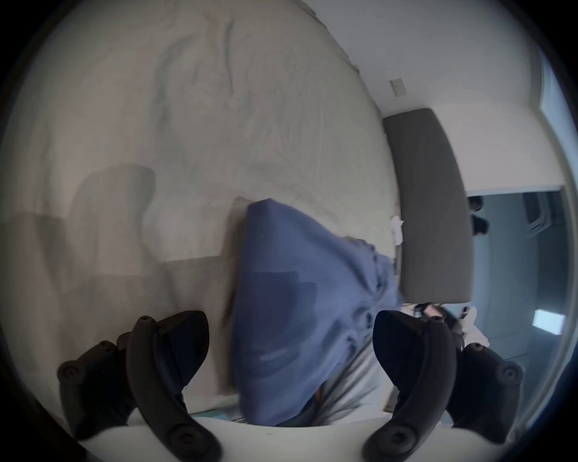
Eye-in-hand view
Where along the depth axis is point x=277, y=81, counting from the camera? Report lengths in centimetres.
19.1
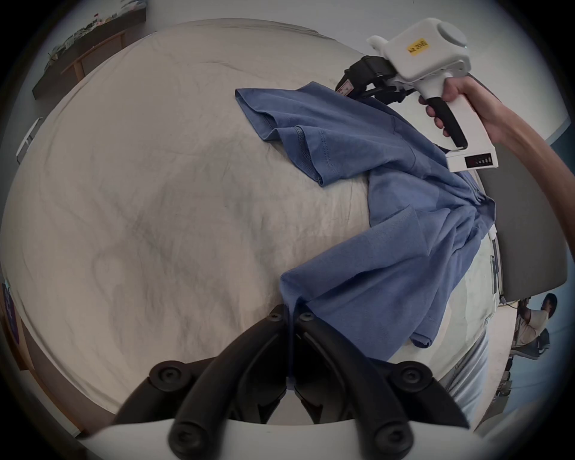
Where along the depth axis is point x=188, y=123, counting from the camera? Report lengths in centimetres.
12.3
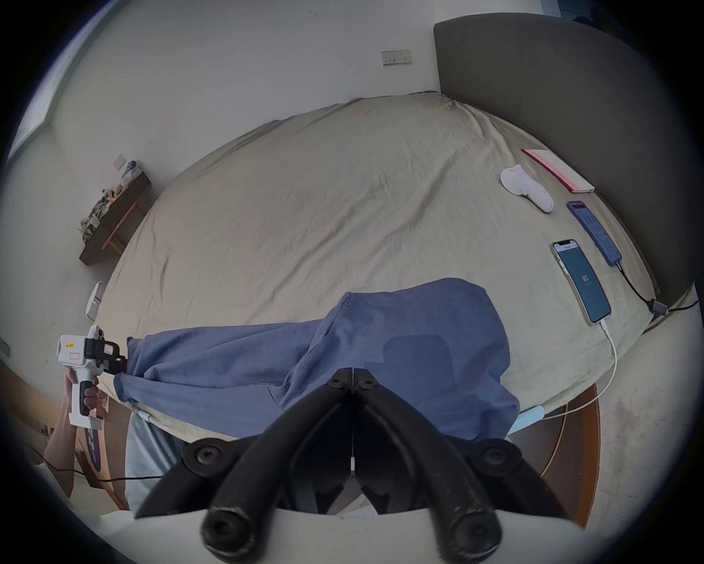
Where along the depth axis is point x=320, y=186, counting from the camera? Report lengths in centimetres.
41.9
